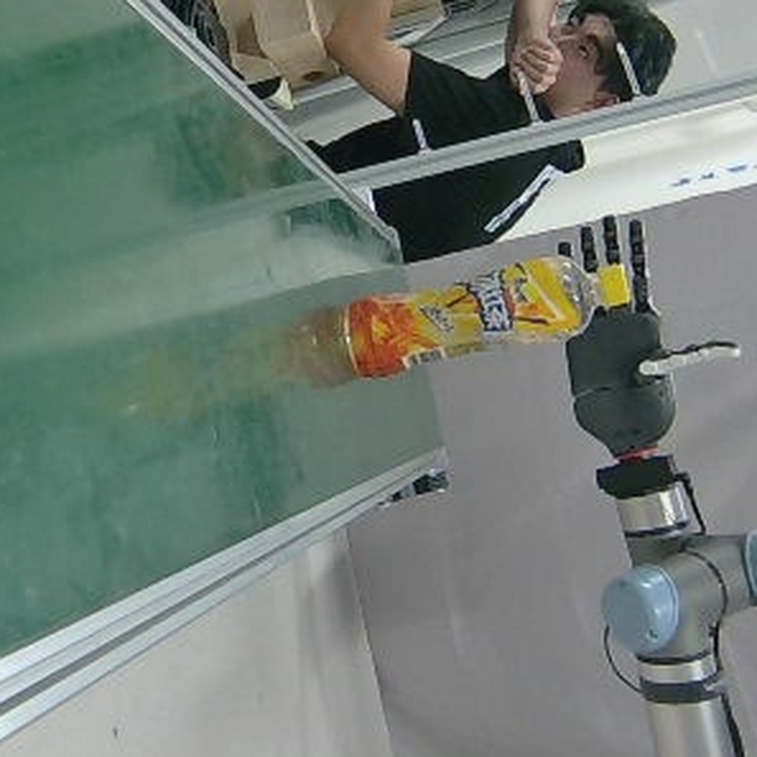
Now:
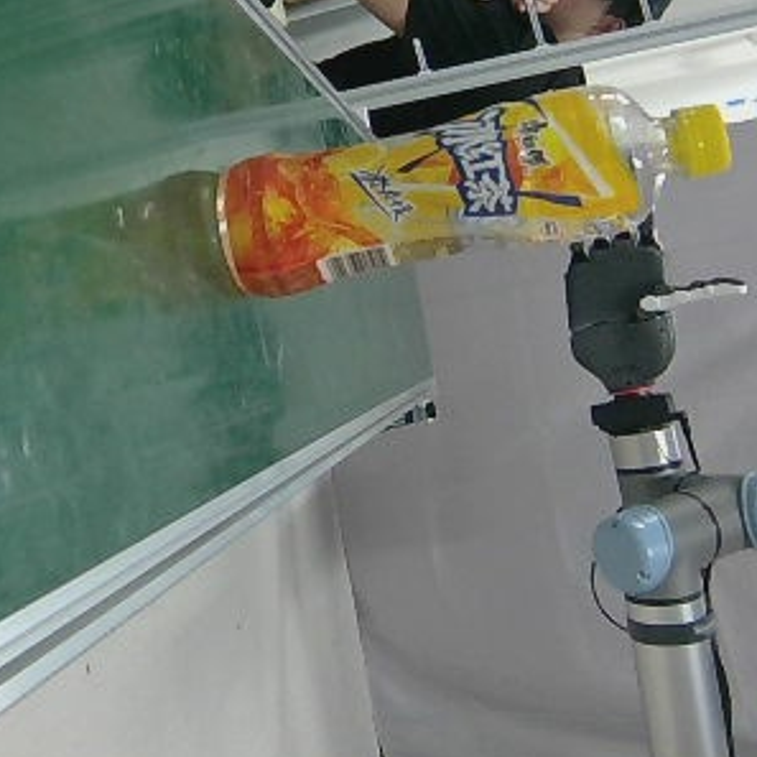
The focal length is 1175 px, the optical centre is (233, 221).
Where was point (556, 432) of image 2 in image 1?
[565, 496]
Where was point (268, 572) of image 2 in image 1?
[292, 644]
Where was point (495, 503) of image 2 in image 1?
[513, 571]
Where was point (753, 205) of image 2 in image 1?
[741, 274]
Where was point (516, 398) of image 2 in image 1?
[527, 469]
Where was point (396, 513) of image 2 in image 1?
[419, 585]
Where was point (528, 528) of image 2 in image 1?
[546, 595]
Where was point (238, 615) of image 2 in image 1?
[261, 685]
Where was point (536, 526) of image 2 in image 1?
[554, 592]
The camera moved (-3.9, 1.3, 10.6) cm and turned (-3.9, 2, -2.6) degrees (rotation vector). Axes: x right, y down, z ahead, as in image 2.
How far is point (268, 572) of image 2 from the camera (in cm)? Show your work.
Match in image 1: (292, 644)
Lens distortion: small
Corrected for the turn = (292, 644) rotated by (3.9, -2, 2.6) degrees = (233, 557)
Parallax in x = 233 - 268 = -35 px
Pixels from centre = 233 - 233 = 0 px
Depth = (focal length × move right - pixels from centre × move ahead) / parallax = (1175 × (-3.9) - 0 × 10.6) / (-35) = (-4582.5 - 0) / (-35) = -4582.5 / (-35) = 130.9 cm
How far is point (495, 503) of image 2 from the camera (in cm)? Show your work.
Match in image 1: (513, 571)
Lens distortion: small
Corrected for the turn = (513, 571) rotated by (3.9, -2, 2.6) degrees = (451, 494)
Parallax in x = 451 - 495 = -44 px
Pixels from centre = 451 - 233 = 218 px
Depth = (focal length × move right - pixels from centre × move ahead) / parallax = (1175 × (-3.9) - 218 × 10.6) / (-44) = (-4582.5 - 2310.8) / (-44) = -6893.3 / (-44) = 156.7 cm
